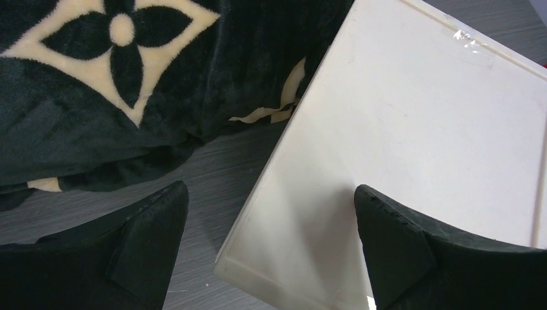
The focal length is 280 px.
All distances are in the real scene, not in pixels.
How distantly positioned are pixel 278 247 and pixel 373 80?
0.379 feet

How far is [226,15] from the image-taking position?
23.0 cm

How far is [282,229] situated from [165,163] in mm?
263

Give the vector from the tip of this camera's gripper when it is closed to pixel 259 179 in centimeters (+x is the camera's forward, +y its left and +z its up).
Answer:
(-0.7, 0.5, 0.6)

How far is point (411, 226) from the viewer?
0.288ft

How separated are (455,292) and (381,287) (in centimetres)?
4.8

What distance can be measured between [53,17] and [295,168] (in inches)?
7.83

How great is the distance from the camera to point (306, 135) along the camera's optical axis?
0.153 m

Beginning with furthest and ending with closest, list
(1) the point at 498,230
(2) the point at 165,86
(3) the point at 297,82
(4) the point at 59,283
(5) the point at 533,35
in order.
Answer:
(5) the point at 533,35 > (3) the point at 297,82 > (2) the point at 165,86 > (1) the point at 498,230 > (4) the point at 59,283

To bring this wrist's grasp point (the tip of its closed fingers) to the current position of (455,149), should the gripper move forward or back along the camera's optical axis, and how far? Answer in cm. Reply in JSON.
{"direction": "forward", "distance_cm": 2.2}

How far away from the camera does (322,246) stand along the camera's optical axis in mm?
138

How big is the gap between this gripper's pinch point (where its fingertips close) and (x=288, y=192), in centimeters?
1.3

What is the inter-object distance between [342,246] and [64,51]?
0.771 feet

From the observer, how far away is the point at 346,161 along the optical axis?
0.154 m

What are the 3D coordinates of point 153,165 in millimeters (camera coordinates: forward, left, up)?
(347, 149, -10)

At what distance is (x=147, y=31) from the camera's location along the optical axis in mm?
217

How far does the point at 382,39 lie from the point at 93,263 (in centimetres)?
19.4

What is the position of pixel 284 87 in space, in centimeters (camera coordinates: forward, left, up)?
(31.8, -1.2, 7.9)

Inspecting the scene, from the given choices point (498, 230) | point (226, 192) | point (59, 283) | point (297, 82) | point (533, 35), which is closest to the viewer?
point (59, 283)

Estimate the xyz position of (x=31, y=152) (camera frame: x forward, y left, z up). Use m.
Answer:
(0.247, 0.217, 0.004)

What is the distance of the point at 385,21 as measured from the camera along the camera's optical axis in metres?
0.188

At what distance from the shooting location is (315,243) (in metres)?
0.137

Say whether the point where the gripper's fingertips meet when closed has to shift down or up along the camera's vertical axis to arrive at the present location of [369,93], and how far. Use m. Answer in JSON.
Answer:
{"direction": "up", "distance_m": 0.056}

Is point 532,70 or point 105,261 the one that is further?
point 532,70

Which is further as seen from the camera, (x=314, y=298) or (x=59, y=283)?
(x=314, y=298)

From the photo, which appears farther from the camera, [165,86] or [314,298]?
[165,86]

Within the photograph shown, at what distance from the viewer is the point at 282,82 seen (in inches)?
12.16
